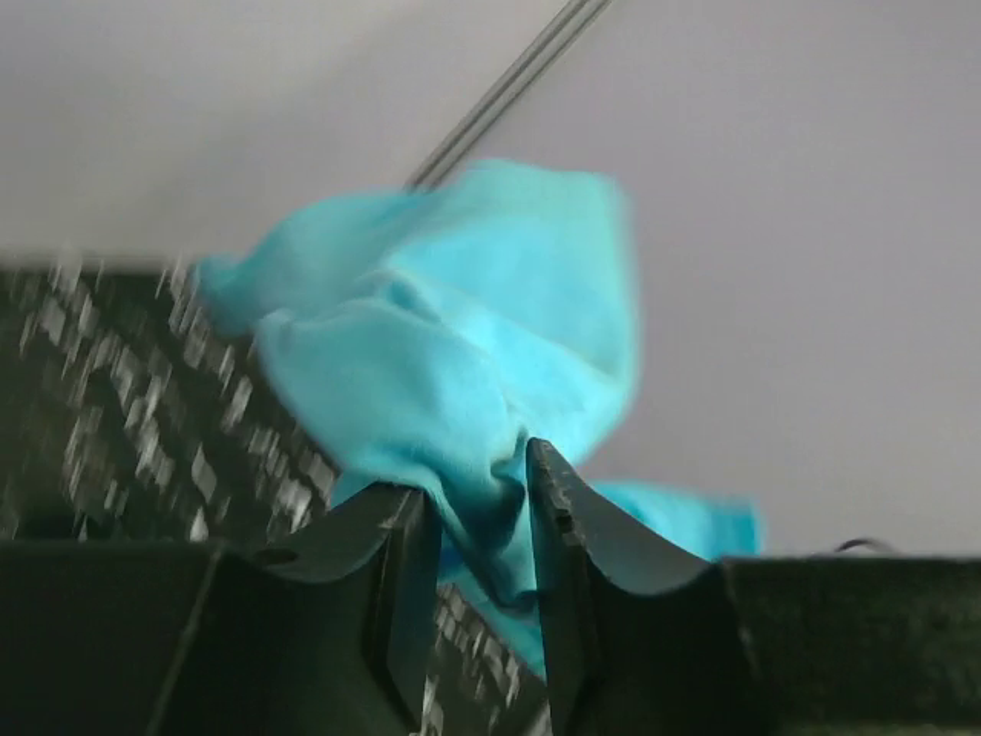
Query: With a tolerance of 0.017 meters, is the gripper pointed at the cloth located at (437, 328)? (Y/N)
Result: N
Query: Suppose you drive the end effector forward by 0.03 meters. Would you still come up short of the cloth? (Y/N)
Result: N
